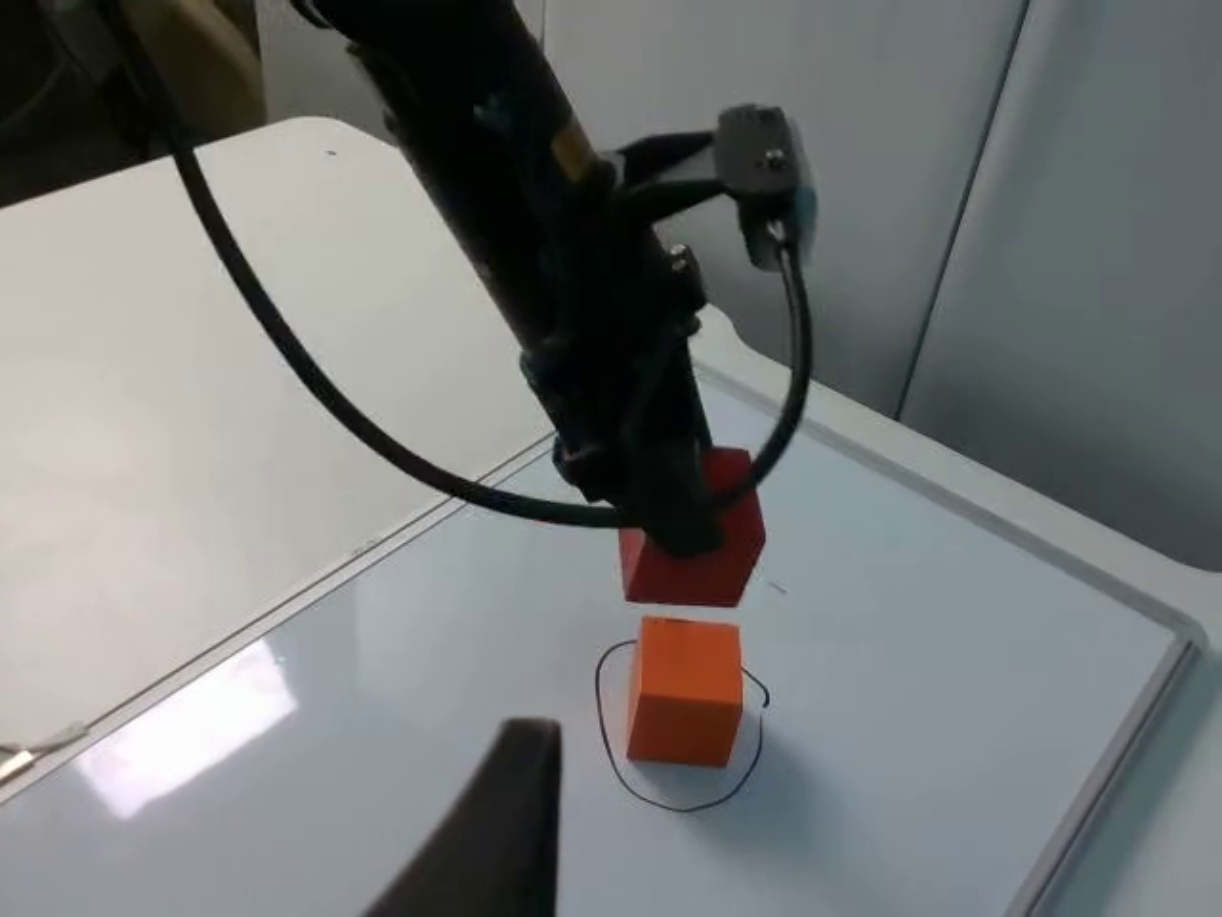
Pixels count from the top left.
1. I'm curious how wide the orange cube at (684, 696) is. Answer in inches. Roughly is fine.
~2 in
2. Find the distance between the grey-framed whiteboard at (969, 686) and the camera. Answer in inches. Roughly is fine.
~25 in
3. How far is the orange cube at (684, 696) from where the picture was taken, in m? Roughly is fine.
~0.53 m
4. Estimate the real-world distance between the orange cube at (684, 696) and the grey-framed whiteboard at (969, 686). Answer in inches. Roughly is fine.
~7 in
